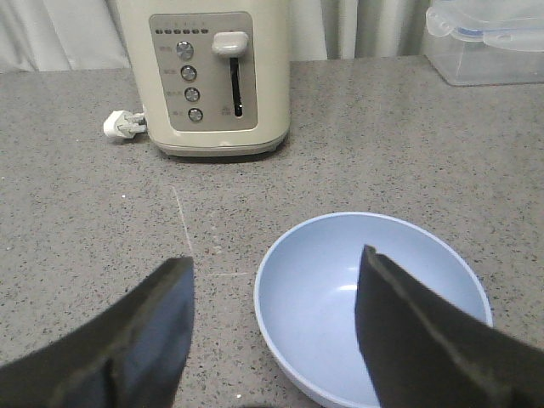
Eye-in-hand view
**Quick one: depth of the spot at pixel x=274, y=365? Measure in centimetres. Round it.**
27 centimetres

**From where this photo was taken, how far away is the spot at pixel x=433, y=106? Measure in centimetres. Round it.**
51 centimetres

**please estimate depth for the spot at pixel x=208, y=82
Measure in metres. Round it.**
0.37 metres

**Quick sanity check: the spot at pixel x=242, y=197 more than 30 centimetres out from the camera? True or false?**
true

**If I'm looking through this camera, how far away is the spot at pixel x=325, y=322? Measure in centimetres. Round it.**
29 centimetres

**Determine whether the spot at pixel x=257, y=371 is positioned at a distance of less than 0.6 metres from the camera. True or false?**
true

